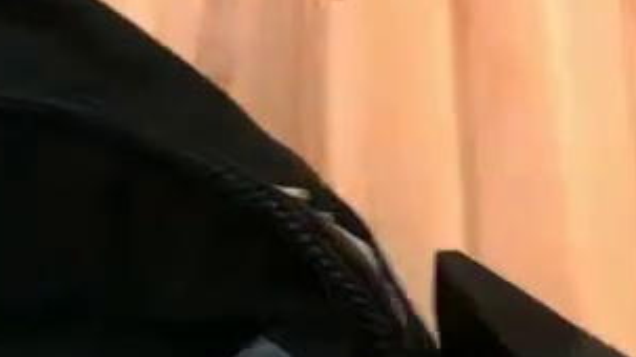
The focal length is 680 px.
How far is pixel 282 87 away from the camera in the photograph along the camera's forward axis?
0.863 ft

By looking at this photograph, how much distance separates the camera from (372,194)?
25.1cm

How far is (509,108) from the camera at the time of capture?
0.273 m

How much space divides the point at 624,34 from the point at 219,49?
0.179 meters

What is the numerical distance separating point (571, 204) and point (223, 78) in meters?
0.143

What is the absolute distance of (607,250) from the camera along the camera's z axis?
256 mm

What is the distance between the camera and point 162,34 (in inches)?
10.45

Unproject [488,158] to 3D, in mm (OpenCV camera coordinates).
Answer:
(67, -8, 263)

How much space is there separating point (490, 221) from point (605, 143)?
65mm

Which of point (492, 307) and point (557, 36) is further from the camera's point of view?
point (557, 36)

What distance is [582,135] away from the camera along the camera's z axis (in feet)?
0.896

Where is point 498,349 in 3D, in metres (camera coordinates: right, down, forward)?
(0.020, 0.018, 0.073)

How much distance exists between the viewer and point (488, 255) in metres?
0.248

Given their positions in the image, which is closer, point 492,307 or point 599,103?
point 492,307

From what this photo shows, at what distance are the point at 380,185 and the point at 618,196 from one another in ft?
0.317

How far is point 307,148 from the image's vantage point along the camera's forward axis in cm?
25.5

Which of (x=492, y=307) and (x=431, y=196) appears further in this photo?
(x=431, y=196)

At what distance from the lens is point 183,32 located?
26.7cm

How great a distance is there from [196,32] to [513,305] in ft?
0.691

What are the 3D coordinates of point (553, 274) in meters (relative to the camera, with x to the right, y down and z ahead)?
(0.087, 0.035, 0.249)

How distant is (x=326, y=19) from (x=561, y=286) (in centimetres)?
13.9
